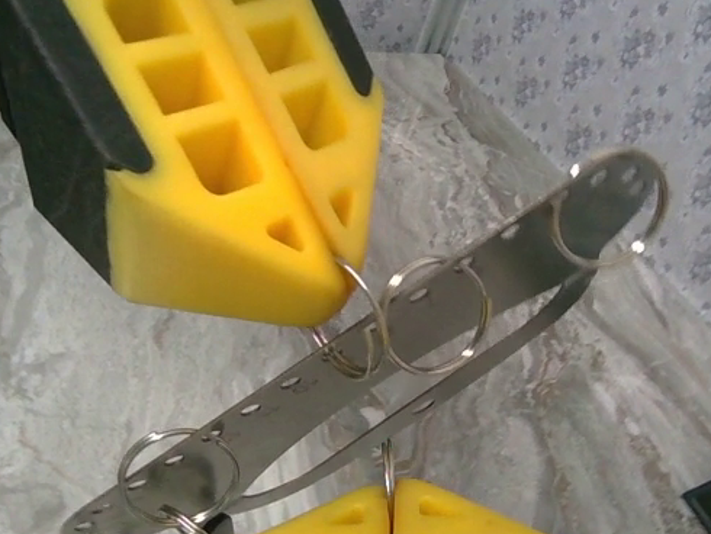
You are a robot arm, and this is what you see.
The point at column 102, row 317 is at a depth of 16 in.
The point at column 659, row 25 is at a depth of 25 in.
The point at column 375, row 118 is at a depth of 4 in.
